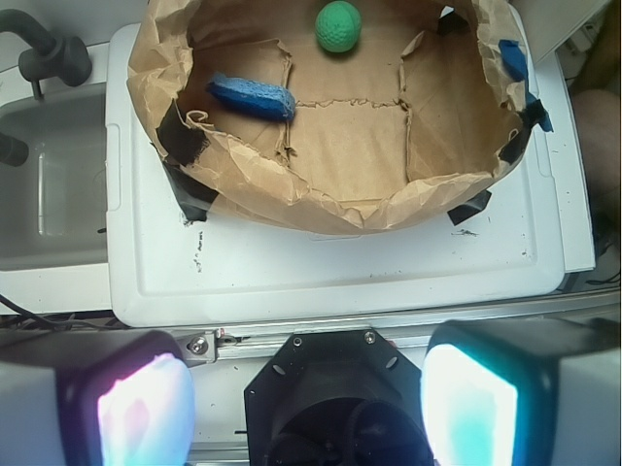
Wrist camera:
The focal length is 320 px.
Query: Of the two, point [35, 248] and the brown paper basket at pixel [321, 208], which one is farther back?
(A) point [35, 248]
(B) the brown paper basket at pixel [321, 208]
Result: A
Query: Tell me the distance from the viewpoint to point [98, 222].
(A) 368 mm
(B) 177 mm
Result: A
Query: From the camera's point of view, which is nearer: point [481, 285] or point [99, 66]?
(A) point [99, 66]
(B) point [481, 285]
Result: B
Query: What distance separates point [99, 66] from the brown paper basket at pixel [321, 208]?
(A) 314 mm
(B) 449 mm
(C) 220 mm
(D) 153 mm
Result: A
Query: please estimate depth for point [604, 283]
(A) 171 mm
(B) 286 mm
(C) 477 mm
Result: B
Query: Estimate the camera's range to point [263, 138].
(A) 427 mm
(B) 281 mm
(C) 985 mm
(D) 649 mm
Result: B
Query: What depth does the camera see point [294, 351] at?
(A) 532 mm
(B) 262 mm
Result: B
